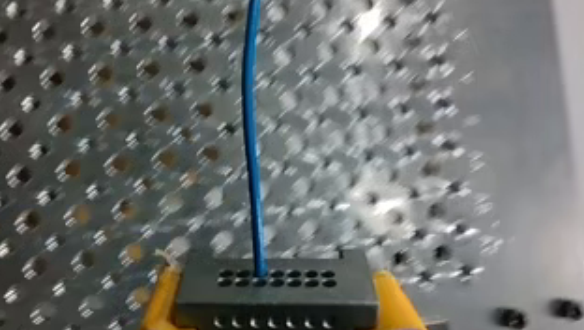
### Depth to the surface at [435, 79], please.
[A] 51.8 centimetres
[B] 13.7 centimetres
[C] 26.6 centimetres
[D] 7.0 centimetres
[C]

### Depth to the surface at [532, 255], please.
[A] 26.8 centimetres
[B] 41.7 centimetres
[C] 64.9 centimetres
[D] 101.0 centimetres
[A]

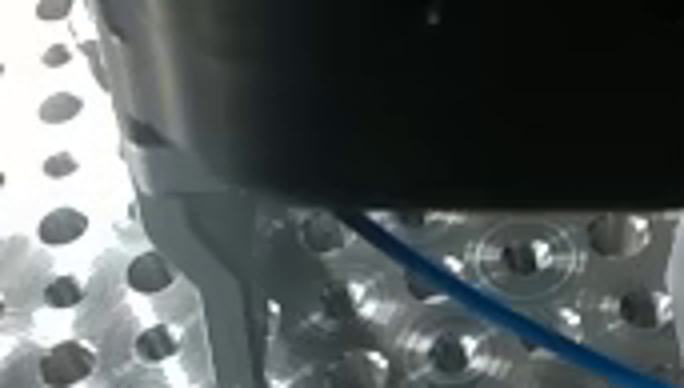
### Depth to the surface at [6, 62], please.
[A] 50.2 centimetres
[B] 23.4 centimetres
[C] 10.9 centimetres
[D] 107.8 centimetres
[B]

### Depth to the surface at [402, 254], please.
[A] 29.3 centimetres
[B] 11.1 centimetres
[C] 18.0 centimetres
[C]

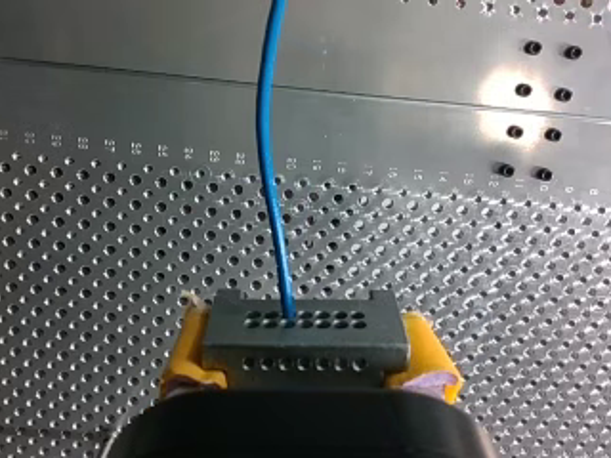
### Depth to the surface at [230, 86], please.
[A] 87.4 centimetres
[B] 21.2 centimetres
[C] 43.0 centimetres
[C]

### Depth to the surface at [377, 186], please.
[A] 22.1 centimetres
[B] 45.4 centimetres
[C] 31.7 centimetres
[B]

